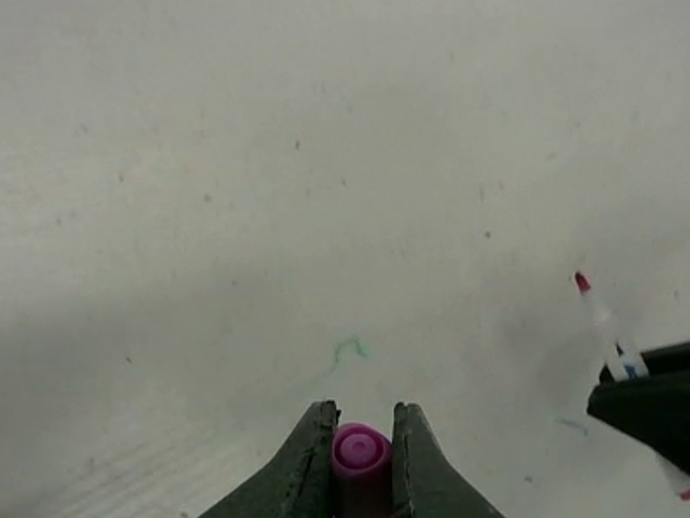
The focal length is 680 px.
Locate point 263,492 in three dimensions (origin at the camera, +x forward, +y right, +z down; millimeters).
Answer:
(94, -11, 32)

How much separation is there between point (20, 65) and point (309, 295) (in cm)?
11.8

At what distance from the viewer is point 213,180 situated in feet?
0.79

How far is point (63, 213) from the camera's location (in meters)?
0.21

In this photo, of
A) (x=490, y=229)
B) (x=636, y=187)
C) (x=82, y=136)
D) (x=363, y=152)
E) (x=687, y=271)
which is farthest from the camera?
(x=687, y=271)

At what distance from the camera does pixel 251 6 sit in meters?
0.26

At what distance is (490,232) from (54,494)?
8.28 inches

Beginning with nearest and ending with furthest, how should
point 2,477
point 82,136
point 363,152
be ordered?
point 2,477 → point 82,136 → point 363,152

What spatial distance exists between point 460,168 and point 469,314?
6.8 cm

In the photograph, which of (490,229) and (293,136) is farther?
(490,229)

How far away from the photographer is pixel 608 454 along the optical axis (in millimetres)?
360

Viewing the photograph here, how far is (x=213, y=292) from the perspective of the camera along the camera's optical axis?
0.24m

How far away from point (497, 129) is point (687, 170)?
192 mm

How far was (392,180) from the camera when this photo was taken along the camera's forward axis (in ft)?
0.95

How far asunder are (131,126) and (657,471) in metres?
0.35

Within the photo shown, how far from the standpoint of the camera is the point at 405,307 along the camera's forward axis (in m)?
0.29

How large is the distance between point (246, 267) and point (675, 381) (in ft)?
0.51

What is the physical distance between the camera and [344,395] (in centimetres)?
26.4

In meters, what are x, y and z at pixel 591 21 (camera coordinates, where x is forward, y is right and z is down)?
(0.389, 0.143, -0.138)

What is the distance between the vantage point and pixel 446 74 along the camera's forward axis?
0.31m

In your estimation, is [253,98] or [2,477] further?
[253,98]

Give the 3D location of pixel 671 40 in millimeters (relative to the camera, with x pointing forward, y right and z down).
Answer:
(443, 219, -147)

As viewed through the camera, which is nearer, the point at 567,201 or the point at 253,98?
the point at 253,98
